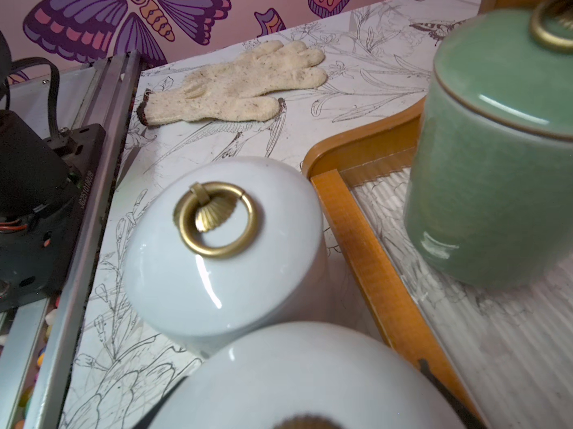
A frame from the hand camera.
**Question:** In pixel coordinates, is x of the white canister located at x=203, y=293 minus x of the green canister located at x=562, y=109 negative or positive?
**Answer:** negative

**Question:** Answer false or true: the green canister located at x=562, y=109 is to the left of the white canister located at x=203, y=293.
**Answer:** false

